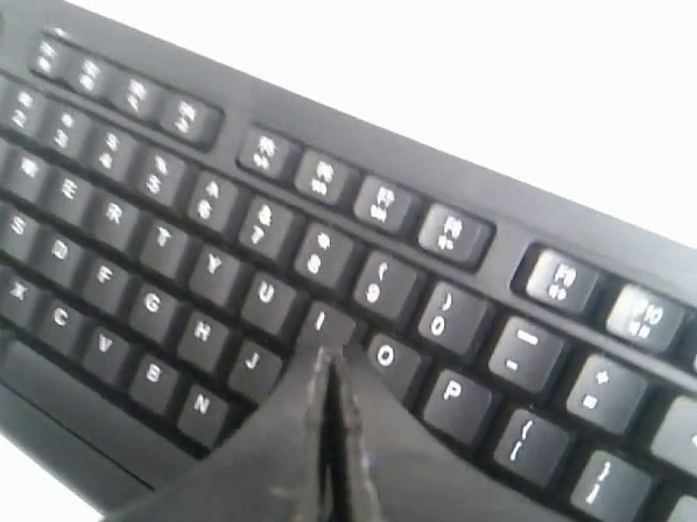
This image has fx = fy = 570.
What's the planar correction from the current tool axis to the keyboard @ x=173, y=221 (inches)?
Left: 1.9 inches, then up: 0.8 inches.
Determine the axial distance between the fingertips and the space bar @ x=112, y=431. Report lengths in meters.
0.052 meters.
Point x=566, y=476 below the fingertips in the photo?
Yes.
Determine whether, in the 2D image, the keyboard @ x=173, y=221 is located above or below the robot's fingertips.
Above.
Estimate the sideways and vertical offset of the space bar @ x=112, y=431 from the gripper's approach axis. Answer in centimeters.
Left: 6.7 centimeters, then down: 4.2 centimeters.
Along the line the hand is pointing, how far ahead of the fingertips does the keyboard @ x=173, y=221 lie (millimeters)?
71 millimeters.
